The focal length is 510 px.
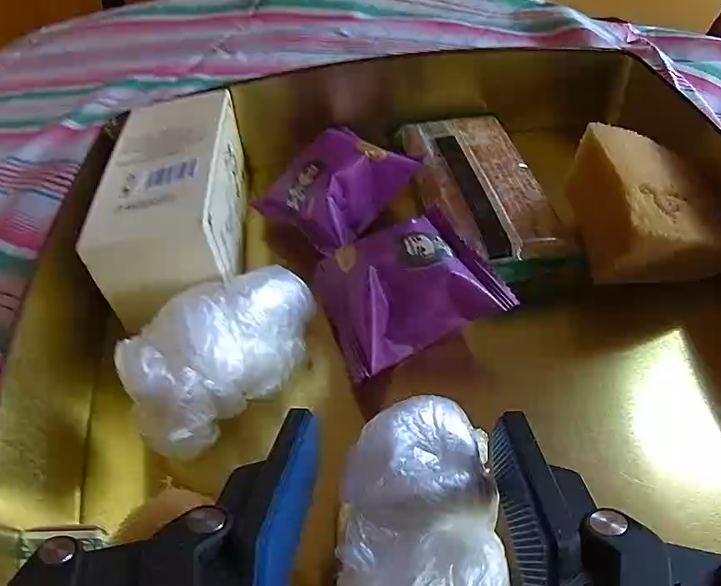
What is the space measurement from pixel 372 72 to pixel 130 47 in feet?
1.025

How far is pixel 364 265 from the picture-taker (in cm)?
16.9

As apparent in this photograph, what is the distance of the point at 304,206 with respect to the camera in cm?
20.6

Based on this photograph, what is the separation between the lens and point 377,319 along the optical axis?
16.3 cm

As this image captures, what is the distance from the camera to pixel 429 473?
10.7cm

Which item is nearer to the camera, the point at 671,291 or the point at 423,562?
the point at 423,562

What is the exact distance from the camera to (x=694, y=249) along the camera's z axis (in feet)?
0.529

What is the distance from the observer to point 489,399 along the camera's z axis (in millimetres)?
168

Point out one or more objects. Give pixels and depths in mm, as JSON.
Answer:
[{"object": "barcode", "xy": [171, 174], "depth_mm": 180}, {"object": "yellow sponge block", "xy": [648, 212], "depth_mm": 162}, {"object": "gold-lined open box", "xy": [700, 394], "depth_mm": 157}]

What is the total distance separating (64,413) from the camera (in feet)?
0.498

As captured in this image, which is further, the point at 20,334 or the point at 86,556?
the point at 20,334

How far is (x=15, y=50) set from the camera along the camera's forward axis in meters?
0.484

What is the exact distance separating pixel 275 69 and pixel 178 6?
0.683ft

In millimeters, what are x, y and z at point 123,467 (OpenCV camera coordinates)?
(-84, 61, 159)

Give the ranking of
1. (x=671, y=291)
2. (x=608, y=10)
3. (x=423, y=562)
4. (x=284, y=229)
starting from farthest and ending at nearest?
(x=608, y=10), (x=284, y=229), (x=671, y=291), (x=423, y=562)

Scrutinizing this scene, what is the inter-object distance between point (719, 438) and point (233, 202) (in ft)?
0.698

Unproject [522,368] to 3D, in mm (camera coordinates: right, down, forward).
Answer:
(57, 27, 174)

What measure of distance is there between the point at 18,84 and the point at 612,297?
548 millimetres
